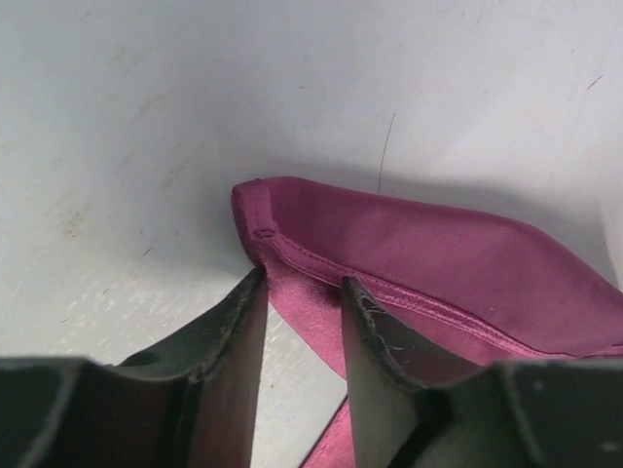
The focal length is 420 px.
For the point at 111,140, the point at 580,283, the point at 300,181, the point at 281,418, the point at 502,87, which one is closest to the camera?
the point at 111,140

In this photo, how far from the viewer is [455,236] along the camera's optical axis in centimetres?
17.7

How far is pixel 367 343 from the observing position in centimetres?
8.7

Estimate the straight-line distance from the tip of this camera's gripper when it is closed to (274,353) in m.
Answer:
0.043

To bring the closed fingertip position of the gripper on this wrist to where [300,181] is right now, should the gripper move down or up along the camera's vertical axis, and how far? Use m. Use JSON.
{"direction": "up", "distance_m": 0.036}

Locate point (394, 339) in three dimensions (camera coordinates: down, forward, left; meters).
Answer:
(0.022, 0.088, -0.017)

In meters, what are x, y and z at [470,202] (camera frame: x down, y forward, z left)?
(-0.014, 0.186, -0.071)

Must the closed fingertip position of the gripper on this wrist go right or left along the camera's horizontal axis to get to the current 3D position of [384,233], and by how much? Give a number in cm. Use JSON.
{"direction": "right", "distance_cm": 3.1}

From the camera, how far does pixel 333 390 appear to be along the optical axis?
205mm

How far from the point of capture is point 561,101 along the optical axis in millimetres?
183

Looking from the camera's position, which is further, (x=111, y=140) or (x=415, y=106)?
(x=415, y=106)

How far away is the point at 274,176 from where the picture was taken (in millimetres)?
138

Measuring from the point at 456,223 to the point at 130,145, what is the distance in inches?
5.04

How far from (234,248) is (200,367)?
0.076 metres

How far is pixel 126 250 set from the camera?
0.415 ft

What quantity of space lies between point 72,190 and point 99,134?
0.057ft

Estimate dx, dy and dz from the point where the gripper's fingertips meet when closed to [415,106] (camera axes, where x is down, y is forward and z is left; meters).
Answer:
(-0.064, 0.001, -0.040)

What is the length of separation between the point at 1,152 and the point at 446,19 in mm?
137

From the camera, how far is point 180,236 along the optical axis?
133 mm

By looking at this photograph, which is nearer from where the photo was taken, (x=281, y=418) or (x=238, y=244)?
(x=238, y=244)

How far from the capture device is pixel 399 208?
0.161 m

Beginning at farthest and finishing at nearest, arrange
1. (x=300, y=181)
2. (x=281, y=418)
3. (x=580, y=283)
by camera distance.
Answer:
(x=580, y=283) > (x=281, y=418) > (x=300, y=181)

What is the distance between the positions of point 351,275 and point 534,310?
0.124 metres

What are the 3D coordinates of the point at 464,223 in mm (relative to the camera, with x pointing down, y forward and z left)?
(-4, 178, -65)

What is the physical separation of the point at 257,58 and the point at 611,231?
9.75 inches

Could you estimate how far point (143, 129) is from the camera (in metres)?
0.114

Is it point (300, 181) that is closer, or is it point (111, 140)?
point (111, 140)
